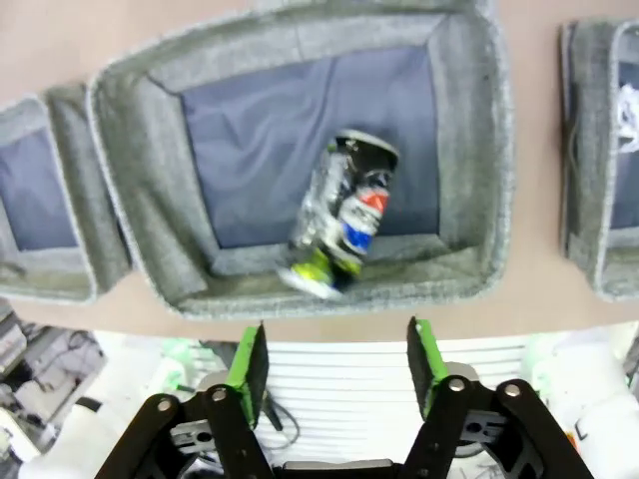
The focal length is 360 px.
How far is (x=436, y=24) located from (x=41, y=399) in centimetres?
317.1

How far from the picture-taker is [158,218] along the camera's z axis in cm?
29.9

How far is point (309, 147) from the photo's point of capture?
0.295m

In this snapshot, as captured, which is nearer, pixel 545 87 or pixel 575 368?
pixel 545 87

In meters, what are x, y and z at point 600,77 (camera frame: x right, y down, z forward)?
(0.191, -0.116, 0.174)

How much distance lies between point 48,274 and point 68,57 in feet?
0.931

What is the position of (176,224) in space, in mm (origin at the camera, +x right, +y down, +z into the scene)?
(-130, -22, 319)

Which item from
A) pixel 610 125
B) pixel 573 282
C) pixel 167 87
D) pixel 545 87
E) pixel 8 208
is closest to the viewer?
pixel 610 125

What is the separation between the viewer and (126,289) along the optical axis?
41.1 cm

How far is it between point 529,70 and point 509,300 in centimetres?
22.2

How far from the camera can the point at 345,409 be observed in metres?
0.641

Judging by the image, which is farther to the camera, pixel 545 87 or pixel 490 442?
pixel 545 87

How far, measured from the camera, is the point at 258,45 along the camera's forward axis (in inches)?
10.00

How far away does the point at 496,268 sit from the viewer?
9.64 inches

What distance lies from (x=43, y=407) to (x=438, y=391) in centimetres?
309.8

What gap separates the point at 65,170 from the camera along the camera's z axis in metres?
0.266

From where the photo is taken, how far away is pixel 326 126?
11.24 inches

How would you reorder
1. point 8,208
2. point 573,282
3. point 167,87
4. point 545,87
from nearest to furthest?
1. point 545,87
2. point 167,87
3. point 573,282
4. point 8,208

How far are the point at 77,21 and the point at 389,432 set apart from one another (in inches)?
32.40

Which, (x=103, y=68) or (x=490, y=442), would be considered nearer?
(x=490, y=442)

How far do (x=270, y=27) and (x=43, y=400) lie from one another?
3.094 metres

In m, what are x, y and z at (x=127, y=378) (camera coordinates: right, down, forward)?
(-0.334, 0.229, 0.554)

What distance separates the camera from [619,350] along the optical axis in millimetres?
467
